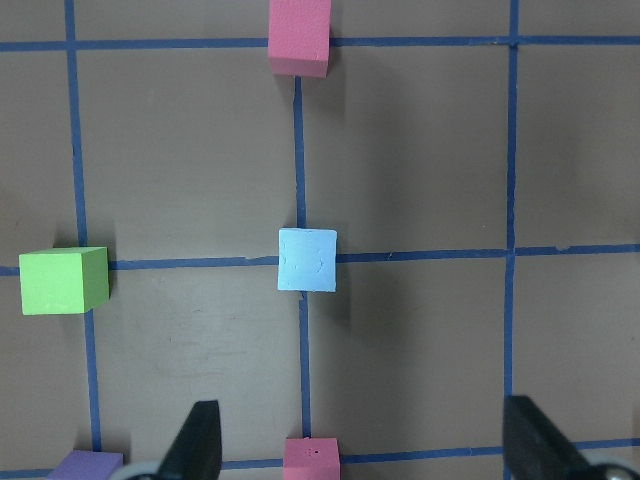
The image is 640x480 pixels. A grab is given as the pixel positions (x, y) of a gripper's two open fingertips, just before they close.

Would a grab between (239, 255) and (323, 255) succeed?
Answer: No

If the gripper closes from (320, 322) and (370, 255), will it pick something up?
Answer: No

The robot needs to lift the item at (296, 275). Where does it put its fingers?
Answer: [[270, 257], [342, 258]]

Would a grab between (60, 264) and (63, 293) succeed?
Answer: No

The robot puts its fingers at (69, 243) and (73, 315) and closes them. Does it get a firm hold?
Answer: Yes

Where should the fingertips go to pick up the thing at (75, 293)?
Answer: [[48, 238], [76, 318]]

